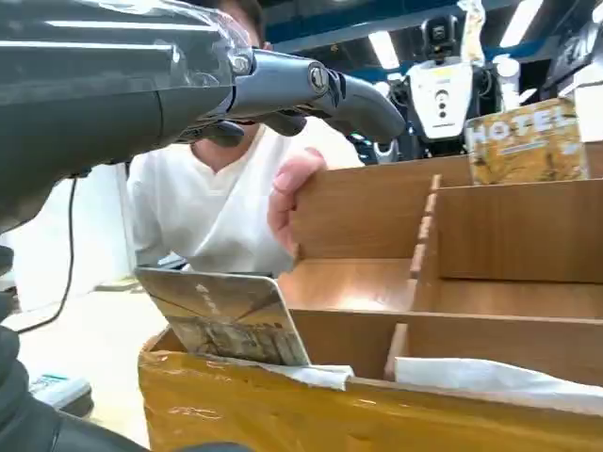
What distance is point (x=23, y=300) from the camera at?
About 0.5 m.
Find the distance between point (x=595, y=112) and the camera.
About 6.2 m.
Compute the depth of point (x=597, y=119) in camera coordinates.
About 6.2 m.
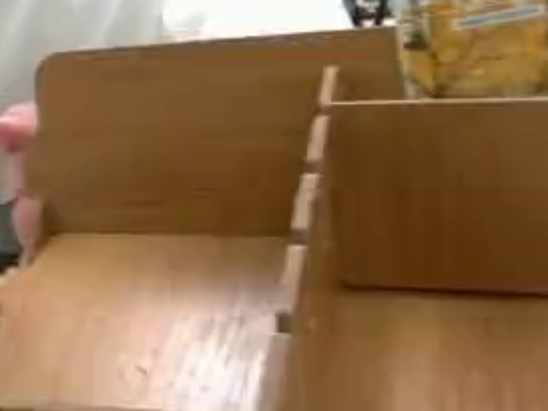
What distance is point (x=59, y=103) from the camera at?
About 0.3 m.
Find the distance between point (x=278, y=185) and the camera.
About 0.3 m.
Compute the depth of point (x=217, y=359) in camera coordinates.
About 0.2 m.
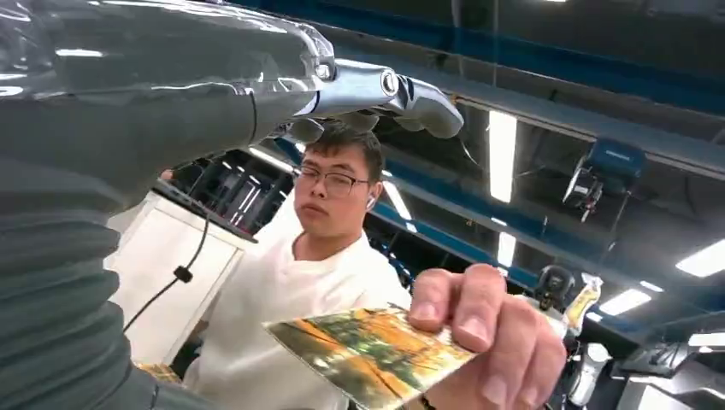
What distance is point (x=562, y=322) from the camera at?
About 1.8 m.
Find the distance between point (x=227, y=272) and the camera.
About 0.7 m.
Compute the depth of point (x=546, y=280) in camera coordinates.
About 2.0 m.
